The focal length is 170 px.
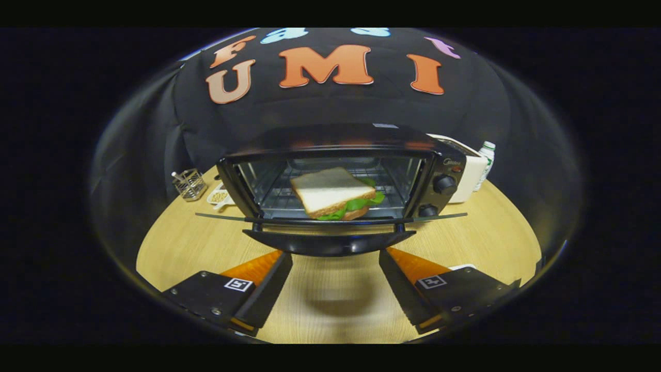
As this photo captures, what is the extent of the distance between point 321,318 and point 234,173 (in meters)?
0.279

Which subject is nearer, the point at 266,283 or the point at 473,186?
the point at 266,283

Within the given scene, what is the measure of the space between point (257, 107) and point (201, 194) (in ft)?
1.499

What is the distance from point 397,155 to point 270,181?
0.887ft

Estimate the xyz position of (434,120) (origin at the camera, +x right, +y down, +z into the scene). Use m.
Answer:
(0.413, -0.348, 0.555)

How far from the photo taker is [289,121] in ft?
2.020

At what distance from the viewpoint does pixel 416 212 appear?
0.266 metres

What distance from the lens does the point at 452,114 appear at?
20.47 inches

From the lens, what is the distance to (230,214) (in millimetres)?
387

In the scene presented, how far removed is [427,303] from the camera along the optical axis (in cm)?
5.5

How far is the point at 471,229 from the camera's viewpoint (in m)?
0.295

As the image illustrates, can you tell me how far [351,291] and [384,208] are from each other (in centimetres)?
18.0

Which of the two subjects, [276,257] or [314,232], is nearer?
[276,257]

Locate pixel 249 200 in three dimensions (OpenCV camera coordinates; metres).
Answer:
(-0.155, 0.015, 0.279)

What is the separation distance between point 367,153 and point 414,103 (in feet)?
1.786

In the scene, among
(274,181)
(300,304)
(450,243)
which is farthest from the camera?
(274,181)

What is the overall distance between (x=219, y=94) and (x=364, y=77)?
0.642 m

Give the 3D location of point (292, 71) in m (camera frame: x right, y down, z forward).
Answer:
(-0.162, -0.523, 0.458)

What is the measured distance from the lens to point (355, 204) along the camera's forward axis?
244 millimetres

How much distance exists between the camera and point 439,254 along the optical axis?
252 mm

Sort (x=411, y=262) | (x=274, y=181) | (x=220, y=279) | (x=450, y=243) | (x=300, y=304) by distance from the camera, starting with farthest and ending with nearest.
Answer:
(x=274, y=181) > (x=450, y=243) > (x=300, y=304) > (x=411, y=262) > (x=220, y=279)

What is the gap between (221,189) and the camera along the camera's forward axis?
491 millimetres

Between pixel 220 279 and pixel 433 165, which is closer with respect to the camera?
pixel 220 279
